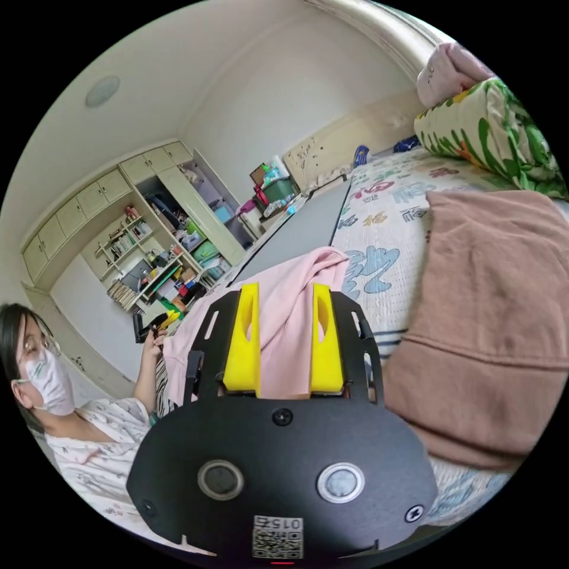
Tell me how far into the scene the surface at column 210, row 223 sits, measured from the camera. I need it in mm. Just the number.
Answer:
3060
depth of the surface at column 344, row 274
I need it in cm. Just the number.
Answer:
36
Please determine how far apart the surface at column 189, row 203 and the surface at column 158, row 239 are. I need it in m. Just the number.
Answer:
0.95
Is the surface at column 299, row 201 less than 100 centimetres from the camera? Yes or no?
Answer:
No.
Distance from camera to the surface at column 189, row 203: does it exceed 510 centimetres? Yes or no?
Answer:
No.
